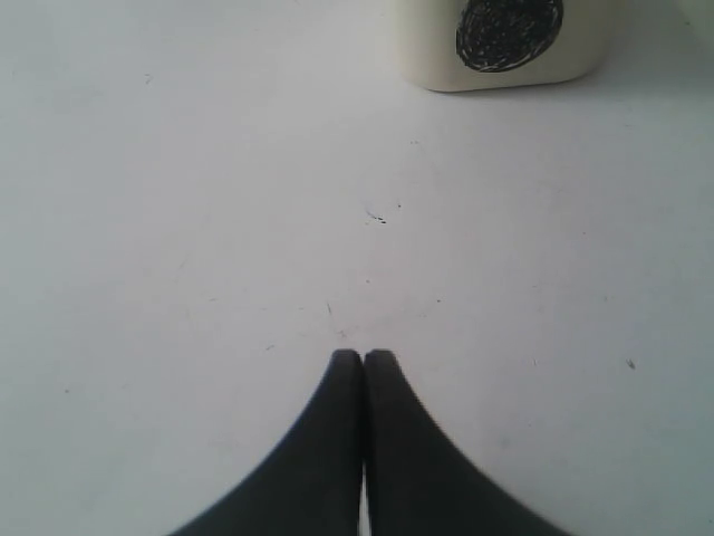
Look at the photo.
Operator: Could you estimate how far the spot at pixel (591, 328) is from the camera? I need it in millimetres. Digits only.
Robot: 261
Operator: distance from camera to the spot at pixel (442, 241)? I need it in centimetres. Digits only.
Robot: 30.8
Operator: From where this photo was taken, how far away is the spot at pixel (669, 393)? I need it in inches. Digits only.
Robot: 9.3
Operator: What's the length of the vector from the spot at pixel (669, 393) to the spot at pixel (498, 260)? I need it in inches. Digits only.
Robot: 3.9
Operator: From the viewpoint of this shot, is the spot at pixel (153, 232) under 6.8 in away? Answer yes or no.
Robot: no
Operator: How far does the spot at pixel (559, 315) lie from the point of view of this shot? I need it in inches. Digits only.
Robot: 10.5
